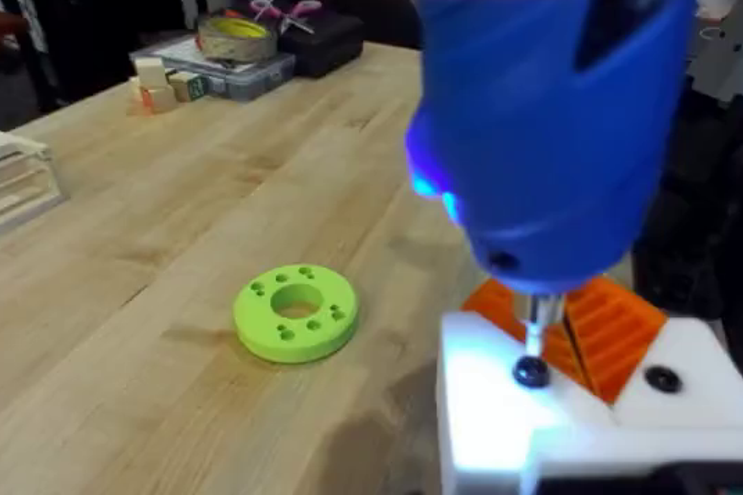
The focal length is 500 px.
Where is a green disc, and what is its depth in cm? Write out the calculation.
Location: (297, 301)
Endpoints: (233, 314), (356, 314)
Span in pixels = 356 - 233 = 123 px
Actual span ≈ 8.6 cm
Distance = focal length * actual span / span in pixels = 500 * 8.6 / 123 = 35.0 cm
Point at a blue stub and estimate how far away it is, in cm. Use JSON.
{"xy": [544, 115], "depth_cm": 7.2}
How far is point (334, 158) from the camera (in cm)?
58.8
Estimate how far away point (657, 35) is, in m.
0.069
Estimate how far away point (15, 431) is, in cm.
29.3
